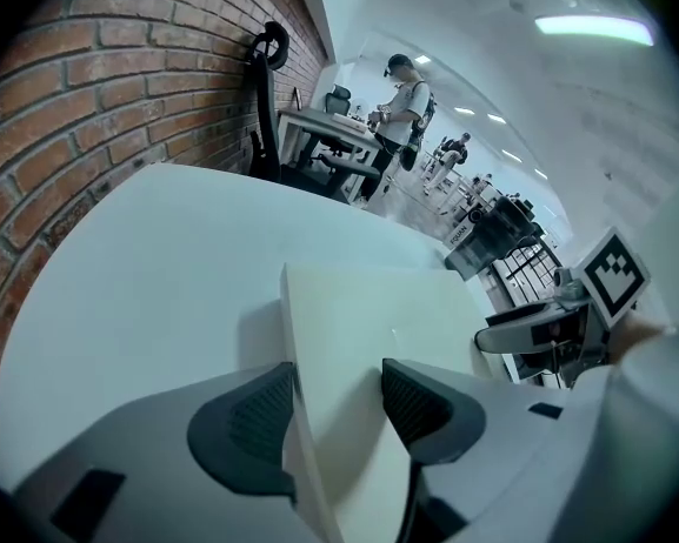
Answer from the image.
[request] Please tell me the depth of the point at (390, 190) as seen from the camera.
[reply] 280.5 cm.
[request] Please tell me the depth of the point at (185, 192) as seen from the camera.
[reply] 21.5 cm.
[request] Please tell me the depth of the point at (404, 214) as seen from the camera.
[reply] 242.5 cm.
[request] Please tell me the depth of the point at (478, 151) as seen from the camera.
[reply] 328.4 cm.
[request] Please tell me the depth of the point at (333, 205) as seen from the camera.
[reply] 33.3 cm.
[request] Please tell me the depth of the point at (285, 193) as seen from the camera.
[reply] 29.9 cm.
